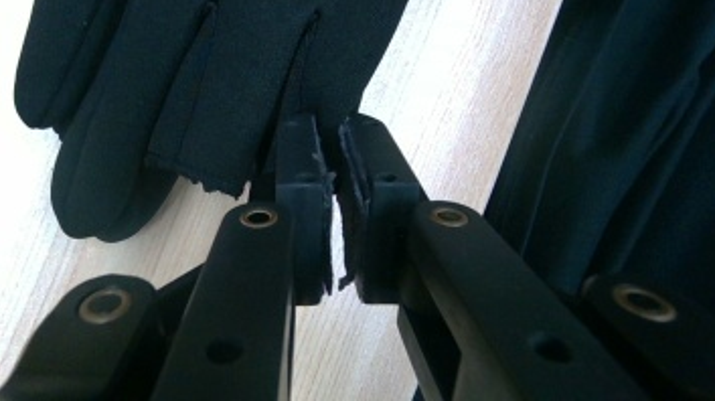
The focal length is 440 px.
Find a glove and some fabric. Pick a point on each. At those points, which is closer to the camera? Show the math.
Glove: at (215, 21), depth ≈ 13.5 cm
Fabric: at (608, 201), depth ≈ 20.6 cm
Depths: 13.5 < 20.6
Closer: glove
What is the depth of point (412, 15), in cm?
16.5
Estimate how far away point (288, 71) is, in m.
0.139
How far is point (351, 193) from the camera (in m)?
0.092
